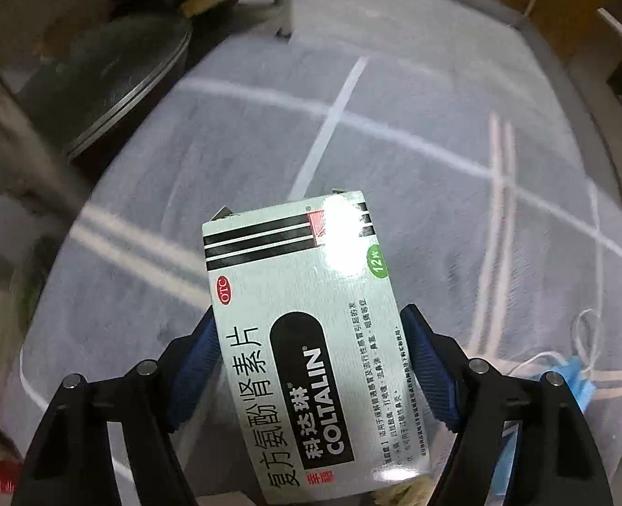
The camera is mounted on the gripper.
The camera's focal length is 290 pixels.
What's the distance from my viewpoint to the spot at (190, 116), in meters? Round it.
Approximately 0.16 meters.
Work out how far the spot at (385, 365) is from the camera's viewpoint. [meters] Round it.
It's roughly 0.09 meters from the lens.
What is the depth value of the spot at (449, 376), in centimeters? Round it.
Somewhere near 7 centimeters.
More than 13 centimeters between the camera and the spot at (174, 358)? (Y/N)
N
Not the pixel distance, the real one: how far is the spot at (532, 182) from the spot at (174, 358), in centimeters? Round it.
Somewhere around 24 centimeters.
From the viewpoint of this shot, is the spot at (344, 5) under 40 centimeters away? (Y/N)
N
